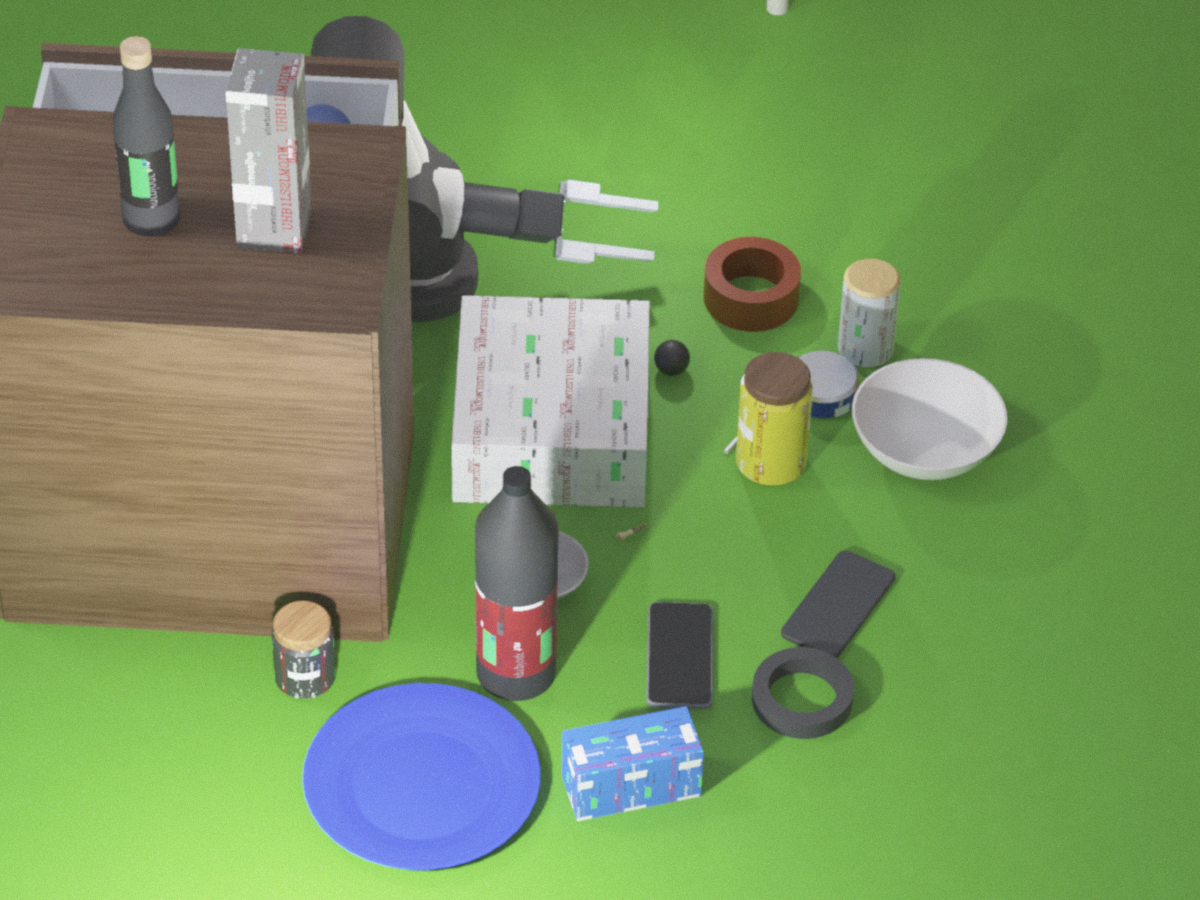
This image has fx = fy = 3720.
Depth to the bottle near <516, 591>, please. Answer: 3.91 meters
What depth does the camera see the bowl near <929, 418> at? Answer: 4.34 meters
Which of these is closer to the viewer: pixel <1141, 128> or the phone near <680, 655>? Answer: the phone near <680, 655>
